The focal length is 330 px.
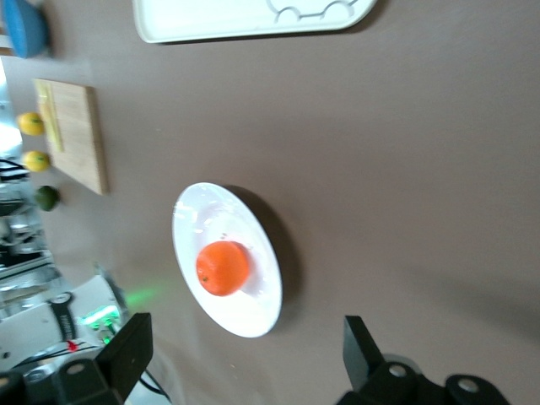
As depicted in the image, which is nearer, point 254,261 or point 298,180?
point 298,180

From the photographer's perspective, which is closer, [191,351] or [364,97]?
[364,97]

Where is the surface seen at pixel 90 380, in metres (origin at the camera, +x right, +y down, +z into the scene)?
(-0.056, 0.055, 0.100)

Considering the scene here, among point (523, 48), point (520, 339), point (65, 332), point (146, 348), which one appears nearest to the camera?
point (146, 348)

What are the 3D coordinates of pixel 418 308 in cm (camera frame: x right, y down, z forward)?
(13.9, 9.9, 30.7)

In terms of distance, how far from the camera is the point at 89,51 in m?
0.64

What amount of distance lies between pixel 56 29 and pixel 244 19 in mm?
614

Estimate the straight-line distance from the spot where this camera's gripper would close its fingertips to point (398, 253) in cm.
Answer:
19.4

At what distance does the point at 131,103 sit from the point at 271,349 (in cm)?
47.7

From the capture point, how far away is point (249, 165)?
16.35 inches

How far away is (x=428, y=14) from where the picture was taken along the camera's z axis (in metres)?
0.24

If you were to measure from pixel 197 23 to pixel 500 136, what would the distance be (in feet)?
1.19

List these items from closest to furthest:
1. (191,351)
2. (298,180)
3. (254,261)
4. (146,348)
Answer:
(146,348) < (298,180) < (254,261) < (191,351)

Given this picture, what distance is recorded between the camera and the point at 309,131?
34.1cm

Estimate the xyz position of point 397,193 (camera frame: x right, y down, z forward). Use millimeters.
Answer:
(113, -9, 294)

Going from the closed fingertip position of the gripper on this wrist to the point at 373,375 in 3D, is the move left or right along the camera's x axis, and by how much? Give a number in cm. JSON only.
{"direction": "right", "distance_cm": 4.3}

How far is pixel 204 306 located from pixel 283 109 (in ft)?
1.09

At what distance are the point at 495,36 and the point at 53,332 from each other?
3.276ft

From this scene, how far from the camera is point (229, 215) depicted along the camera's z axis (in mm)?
453

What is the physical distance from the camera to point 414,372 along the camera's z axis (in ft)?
0.35

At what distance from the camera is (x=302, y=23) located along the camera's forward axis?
311 millimetres

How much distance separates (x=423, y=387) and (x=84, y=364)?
0.11m

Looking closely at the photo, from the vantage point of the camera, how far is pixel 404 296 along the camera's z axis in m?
0.31

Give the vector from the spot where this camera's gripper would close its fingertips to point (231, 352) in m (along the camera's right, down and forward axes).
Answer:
(-0.059, 0.196, 0.395)

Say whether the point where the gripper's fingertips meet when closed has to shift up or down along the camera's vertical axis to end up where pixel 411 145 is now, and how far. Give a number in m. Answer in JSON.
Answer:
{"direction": "up", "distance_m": 0.109}

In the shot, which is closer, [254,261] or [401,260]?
[401,260]

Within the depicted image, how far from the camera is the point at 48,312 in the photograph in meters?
0.80
